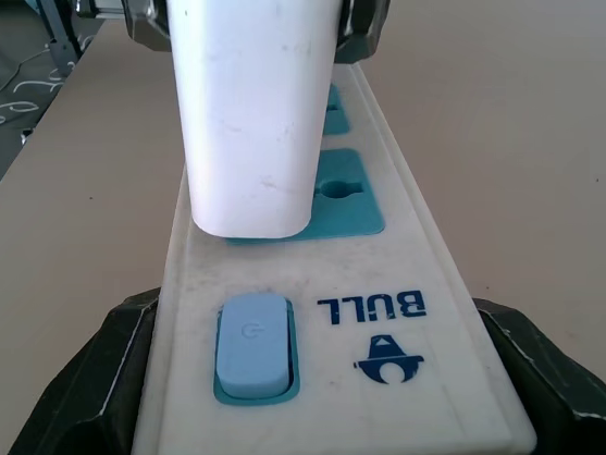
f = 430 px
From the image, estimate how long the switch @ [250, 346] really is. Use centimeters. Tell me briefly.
The real-world length of the switch @ [250, 346] comes to approximately 1.8 centimeters.
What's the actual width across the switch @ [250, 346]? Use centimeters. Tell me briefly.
A grasp on the switch @ [250, 346] requires a jaw opening of about 1.2 centimeters.
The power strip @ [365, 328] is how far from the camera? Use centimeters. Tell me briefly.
From where the picture was taken, the power strip @ [365, 328] is about 7.3 centimeters away.
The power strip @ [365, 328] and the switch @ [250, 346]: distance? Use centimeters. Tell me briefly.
A straight line from the power strip @ [365, 328] to the switch @ [250, 346] would be 2.0 centimeters long.
